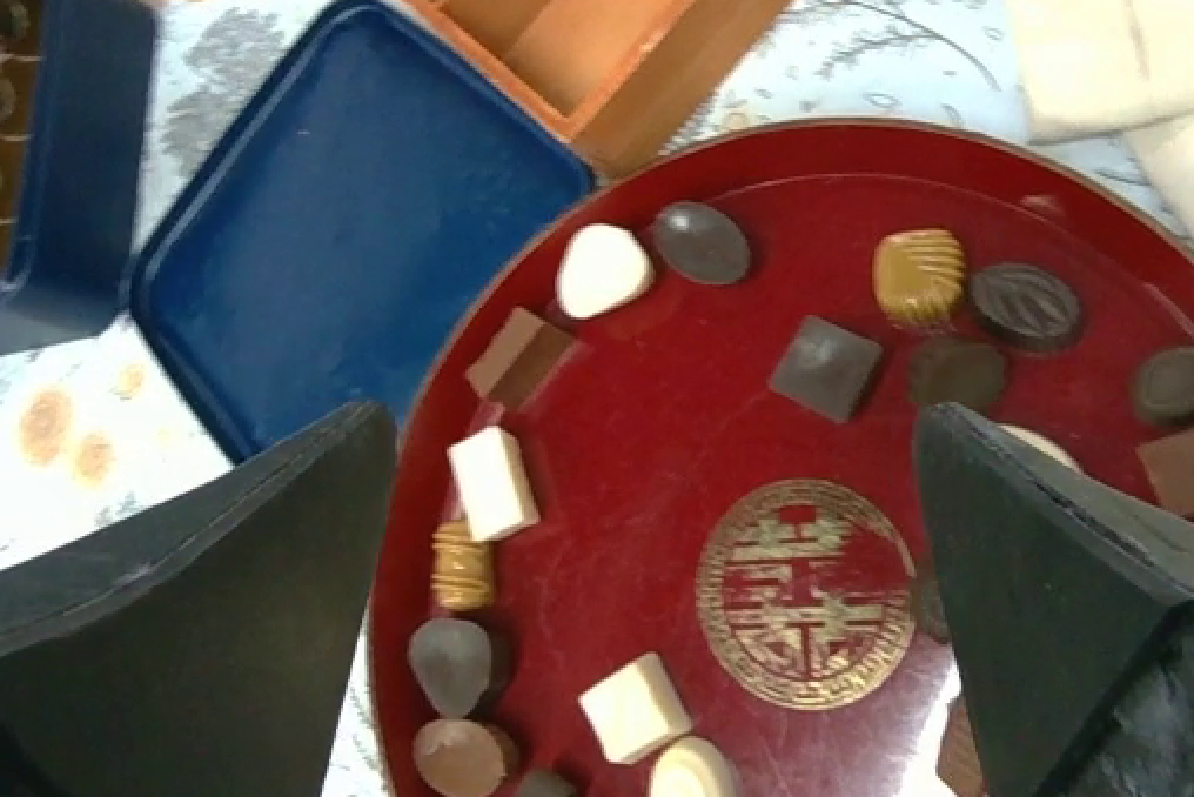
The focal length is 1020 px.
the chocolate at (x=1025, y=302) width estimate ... 30 mm
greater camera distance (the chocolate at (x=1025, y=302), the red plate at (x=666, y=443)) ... The red plate
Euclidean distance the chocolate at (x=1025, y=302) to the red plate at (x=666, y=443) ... 127 mm
